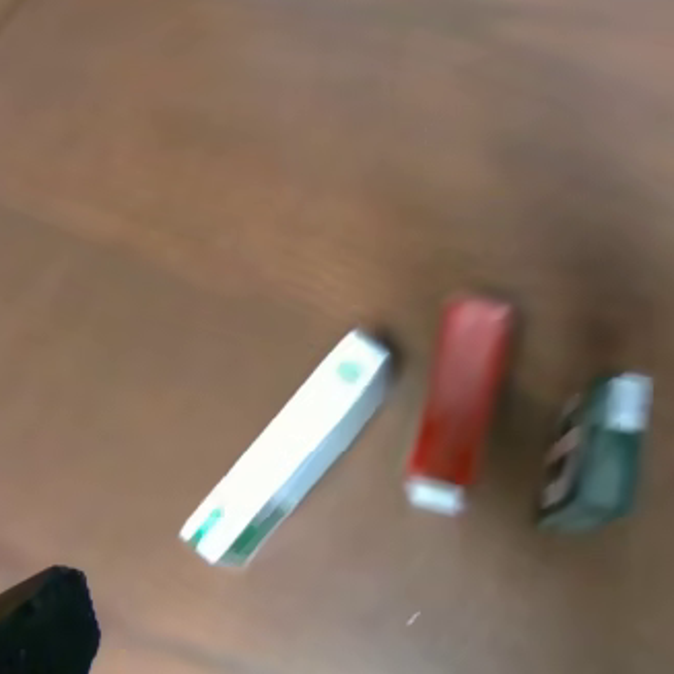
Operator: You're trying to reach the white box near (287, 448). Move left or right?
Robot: left
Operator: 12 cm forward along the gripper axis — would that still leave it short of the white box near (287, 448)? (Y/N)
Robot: Y.
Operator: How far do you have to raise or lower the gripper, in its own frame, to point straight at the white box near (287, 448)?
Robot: Down 10.2 cm.
